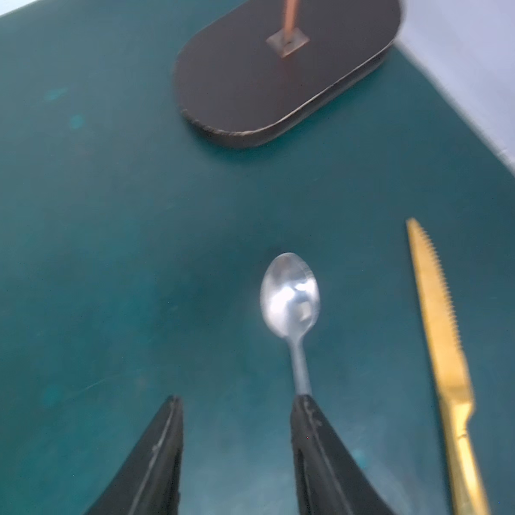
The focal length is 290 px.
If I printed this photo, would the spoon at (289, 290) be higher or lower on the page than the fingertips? higher
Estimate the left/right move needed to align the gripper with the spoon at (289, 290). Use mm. 49 millimetres right
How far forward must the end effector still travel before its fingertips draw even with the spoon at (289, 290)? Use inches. ~4.9 inches
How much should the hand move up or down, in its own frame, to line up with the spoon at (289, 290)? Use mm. 33 millimetres down
